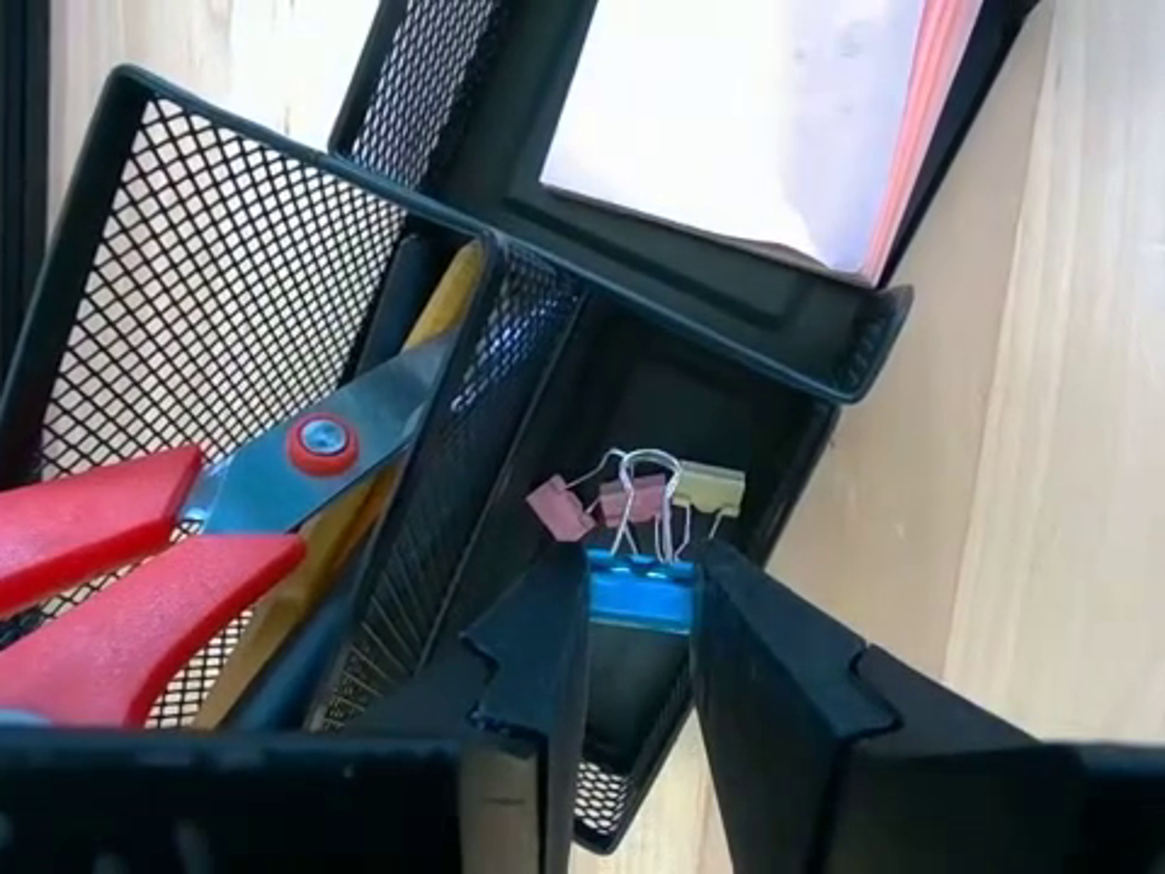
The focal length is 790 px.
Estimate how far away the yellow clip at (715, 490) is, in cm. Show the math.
True size: about 1.4 cm
Opposite edges: (678, 483), (740, 495)
Size in pixels = sqrt((740 - 678)^2 + (495 - 483)^2) = 63 px
Depth = focal length * true size / size in pixels = 790 * 1.4 / 63 = 17.6 cm
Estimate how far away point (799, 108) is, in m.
0.16
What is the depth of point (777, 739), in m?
0.07
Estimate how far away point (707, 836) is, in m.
0.19
